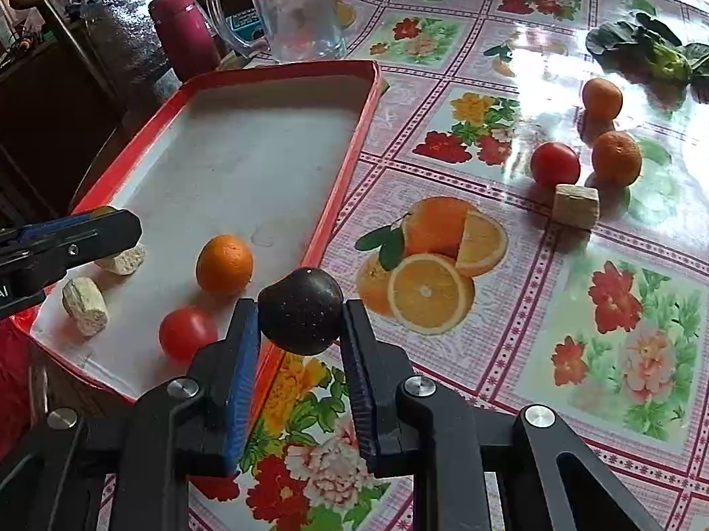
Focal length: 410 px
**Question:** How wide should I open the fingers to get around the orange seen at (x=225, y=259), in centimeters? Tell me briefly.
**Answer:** Just about 3.2 centimetres.

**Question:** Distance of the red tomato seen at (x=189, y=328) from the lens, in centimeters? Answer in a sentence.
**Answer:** I'd estimate 19.3 centimetres.

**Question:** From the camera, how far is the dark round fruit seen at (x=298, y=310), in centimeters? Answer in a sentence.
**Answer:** I'd say 11.7 centimetres.

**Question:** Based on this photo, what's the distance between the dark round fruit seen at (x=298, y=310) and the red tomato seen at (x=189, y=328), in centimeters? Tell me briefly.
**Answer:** Best guess: 9.8 centimetres.

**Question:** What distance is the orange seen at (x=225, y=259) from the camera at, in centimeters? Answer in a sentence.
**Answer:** The camera is 21.5 centimetres from the orange seen at (x=225, y=259).

